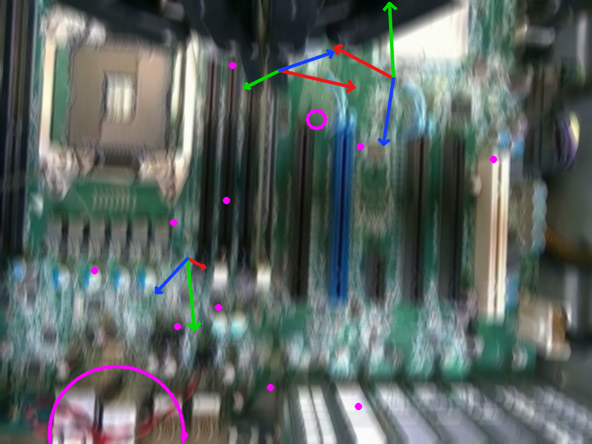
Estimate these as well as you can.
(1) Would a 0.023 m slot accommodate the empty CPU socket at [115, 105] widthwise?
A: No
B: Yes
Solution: A
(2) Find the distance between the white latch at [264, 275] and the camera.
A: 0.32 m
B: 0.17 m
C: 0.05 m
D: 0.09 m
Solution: B
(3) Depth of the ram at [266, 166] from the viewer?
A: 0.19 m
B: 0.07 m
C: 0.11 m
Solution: A
